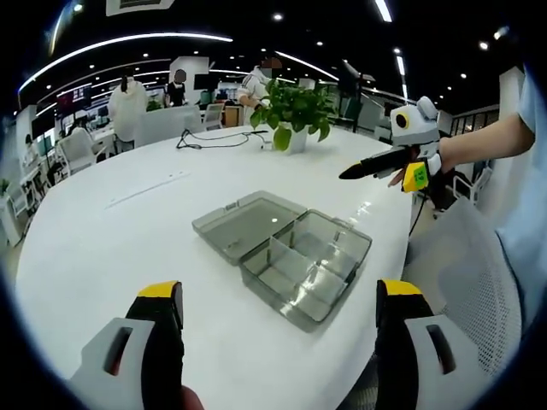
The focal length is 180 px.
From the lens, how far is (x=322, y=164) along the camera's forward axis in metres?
0.637

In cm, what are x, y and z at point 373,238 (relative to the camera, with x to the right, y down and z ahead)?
(18.4, 6.7, 31.1)

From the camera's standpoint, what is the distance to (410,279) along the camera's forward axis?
23.3 centimetres

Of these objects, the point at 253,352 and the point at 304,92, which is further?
the point at 304,92

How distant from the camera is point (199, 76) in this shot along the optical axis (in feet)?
8.826

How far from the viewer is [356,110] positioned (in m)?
1.674

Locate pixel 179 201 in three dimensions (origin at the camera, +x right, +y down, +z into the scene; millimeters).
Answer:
(-218, -7, 360)

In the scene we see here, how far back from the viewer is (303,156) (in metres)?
0.692

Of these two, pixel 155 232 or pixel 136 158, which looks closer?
pixel 155 232

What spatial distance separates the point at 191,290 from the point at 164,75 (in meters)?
6.159

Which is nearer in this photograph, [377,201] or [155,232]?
[155,232]

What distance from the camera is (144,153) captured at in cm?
65.5

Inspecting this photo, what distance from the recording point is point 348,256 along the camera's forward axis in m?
0.268

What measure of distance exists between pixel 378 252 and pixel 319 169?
37.2cm

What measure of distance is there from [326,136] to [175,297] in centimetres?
71.8

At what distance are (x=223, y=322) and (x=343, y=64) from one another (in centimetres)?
231.8

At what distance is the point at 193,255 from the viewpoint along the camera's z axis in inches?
9.56
